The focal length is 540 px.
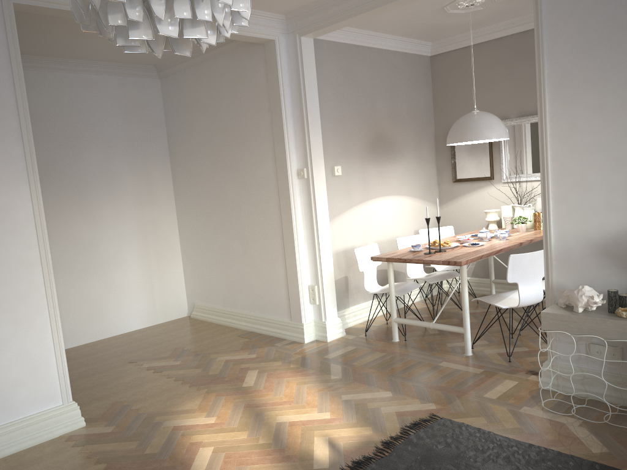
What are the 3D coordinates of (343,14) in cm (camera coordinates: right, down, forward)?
(23, -175, 414)

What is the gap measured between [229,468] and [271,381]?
118 centimetres

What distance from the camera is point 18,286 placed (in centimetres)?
323

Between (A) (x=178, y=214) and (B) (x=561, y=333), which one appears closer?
(B) (x=561, y=333)

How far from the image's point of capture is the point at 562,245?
3222 millimetres

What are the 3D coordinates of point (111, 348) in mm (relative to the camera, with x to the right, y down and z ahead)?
(-1941, 1007, 5208)

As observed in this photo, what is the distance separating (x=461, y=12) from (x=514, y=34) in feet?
2.79

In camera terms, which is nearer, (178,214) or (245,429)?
(245,429)

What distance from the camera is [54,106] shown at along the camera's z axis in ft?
17.1

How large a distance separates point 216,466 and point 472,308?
134 inches

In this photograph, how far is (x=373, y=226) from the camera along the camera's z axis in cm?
546

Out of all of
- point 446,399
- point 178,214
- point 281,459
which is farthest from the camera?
point 178,214

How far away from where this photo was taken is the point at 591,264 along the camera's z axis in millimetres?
3120

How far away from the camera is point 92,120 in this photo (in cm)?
546

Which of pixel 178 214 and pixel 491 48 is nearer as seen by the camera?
pixel 491 48

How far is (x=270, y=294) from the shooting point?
511 cm

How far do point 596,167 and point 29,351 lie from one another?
347cm

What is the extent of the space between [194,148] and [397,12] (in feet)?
7.93

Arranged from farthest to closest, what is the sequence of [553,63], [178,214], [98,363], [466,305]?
1. [178,214]
2. [98,363]
3. [466,305]
4. [553,63]

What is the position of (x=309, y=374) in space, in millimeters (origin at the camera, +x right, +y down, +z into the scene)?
(-29, 971, 4013)

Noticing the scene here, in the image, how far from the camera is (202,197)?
570 centimetres

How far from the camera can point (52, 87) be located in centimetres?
520

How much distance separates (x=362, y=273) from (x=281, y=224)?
1.04m
